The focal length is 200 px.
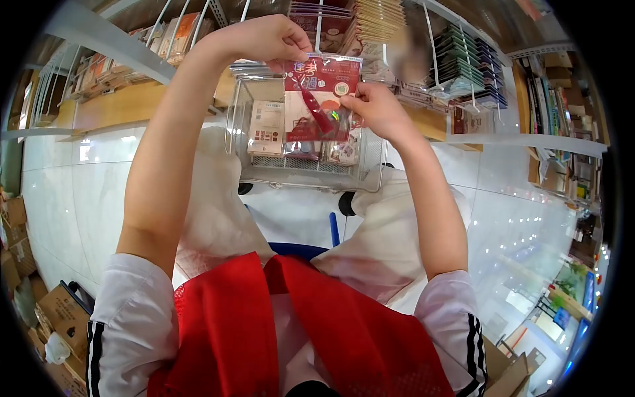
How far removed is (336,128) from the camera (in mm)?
294

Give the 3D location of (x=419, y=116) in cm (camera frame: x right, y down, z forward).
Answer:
(41.8, -30.2, 62.5)

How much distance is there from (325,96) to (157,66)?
0.280 m

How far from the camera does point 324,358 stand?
148 millimetres

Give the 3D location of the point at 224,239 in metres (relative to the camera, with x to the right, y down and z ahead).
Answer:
(-0.125, 0.064, 0.294)

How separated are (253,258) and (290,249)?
0.280 metres

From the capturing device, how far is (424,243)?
0.822 ft

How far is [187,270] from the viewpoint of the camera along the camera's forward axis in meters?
0.266

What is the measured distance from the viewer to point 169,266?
18.0 centimetres

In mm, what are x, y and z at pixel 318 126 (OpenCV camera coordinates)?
(18, -106, 290)

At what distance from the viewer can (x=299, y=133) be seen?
296mm

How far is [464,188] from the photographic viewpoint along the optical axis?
81.3 centimetres

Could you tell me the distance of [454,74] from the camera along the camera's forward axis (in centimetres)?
28.0

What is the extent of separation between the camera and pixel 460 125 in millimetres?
595
